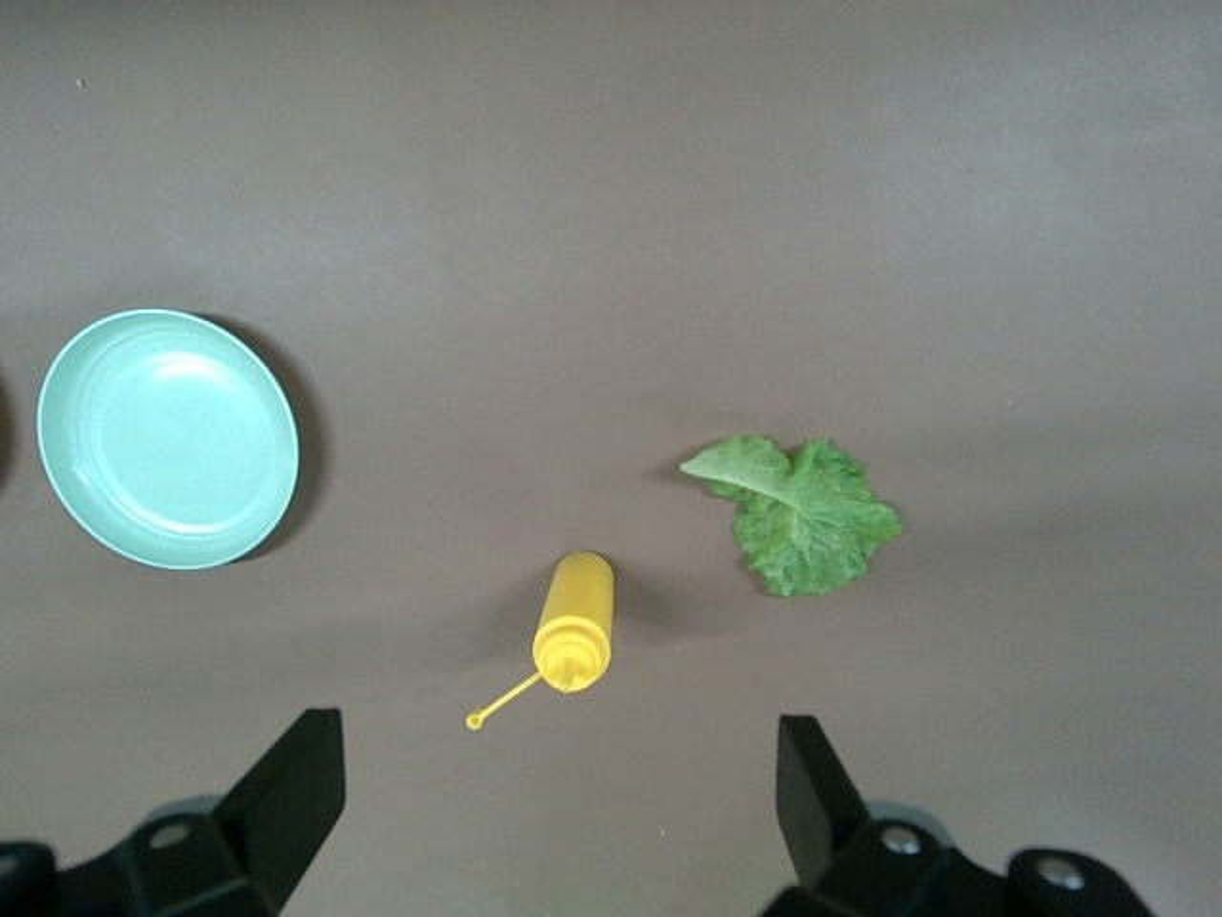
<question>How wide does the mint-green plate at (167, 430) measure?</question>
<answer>Somewhere near 19.6 cm.</answer>
